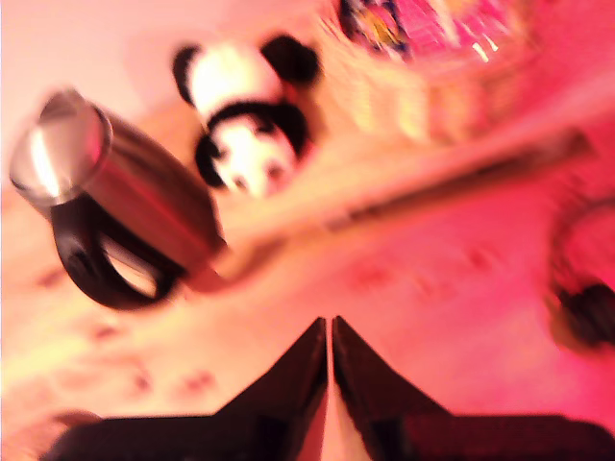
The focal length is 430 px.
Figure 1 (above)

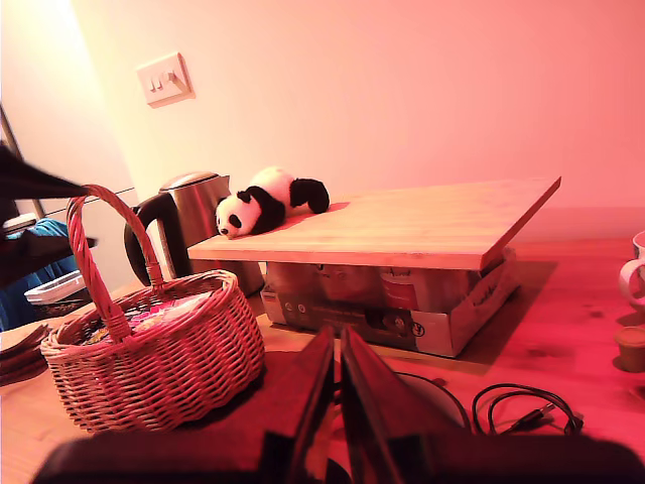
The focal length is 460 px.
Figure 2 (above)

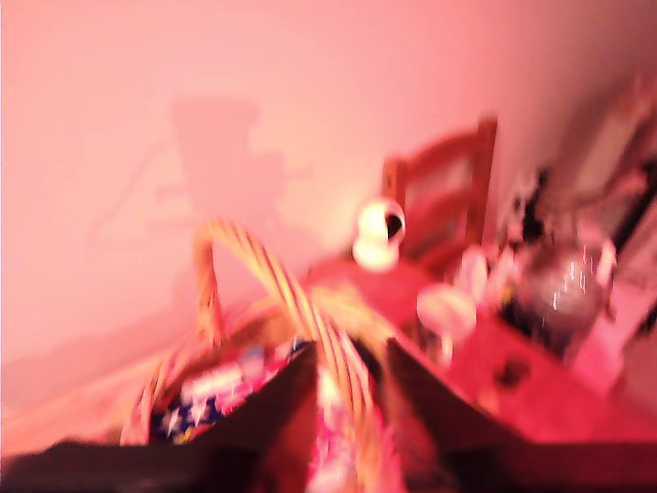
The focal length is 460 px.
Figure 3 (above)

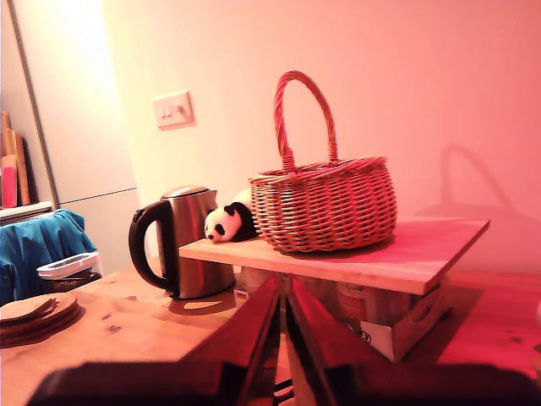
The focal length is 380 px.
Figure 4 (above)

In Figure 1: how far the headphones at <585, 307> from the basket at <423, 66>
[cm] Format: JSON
{"answer_cm": 29.6}

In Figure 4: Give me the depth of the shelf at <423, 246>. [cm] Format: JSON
{"answer_cm": 53.3}

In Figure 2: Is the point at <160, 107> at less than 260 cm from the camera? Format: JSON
{"answer": true}

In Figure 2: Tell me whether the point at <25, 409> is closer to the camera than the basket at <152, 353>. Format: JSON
{"answer": false}

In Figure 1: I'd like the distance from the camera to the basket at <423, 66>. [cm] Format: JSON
{"answer_cm": 31.0}

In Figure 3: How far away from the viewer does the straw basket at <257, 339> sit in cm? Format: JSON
{"answer_cm": 38.5}

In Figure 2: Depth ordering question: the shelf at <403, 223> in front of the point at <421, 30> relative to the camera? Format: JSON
{"answer": true}

